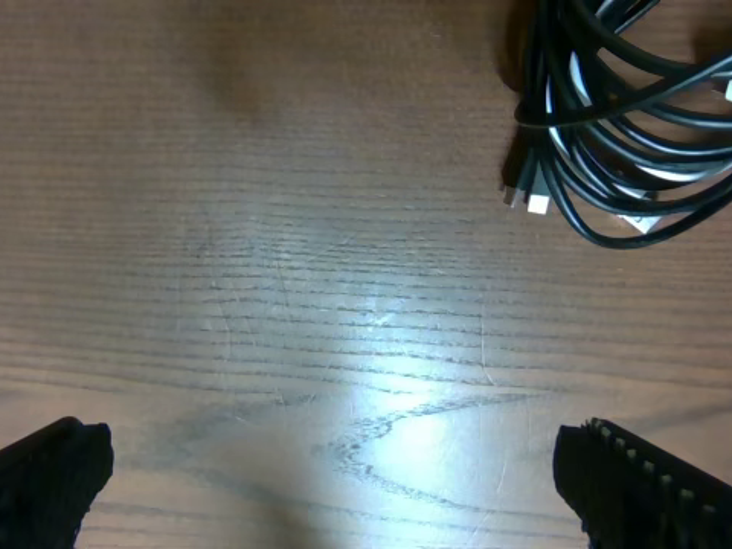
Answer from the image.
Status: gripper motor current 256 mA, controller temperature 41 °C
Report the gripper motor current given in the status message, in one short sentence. The gripper motor current is 256 mA.
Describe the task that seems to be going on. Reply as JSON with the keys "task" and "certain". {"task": "possibly picking up or moving the bundled cables on the wooden surface", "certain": false}
What's the additional depth of the spot at x=450, y=37 compared with the spot at x=618, y=48? Measure in centimeters. Use a full sentence. Measured from the camera, the spot at x=450, y=37 sits behind the spot at x=618, y=48 by 2.4 cm.
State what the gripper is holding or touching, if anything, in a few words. Nothing; the gripper is empty.
Determine whether the spot at x=565, y=89 or the spot at x=154, y=241 is closer to the camera. Use a full sentence. The nearer to the camera, of the spot at x=565, y=89 and the spot at x=154, y=241, is the spot at x=565, y=89.
Work out how far the spot at x=38, y=61 is from the camera's viewpoint. Measure in centimeters. Use a full sentence. From the viewpoint of this photo, the spot at x=38, y=61 is 17.8 cm away.
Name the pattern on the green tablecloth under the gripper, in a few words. No tablecloth; it's a bare brown wood-grain surface.
From the camera, how far is the coil at x=651, y=138? Measure in centimeters. Use a full sentence. The scene depth at the coil at x=651, y=138 is 17.4 cm.
